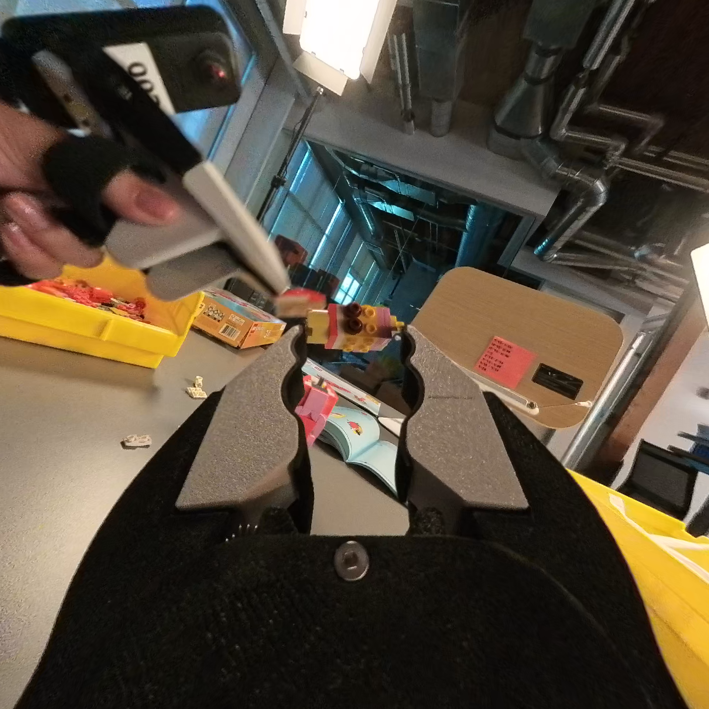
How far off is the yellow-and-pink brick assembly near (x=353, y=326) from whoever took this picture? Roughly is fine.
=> ~13 cm.
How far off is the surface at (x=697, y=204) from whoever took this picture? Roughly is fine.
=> ~248 cm.
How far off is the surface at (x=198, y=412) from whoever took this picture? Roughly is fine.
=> ~9 cm.
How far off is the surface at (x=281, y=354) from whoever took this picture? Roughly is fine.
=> ~11 cm.
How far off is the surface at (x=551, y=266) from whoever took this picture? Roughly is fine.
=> ~377 cm.
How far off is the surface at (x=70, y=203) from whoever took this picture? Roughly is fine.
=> ~13 cm.
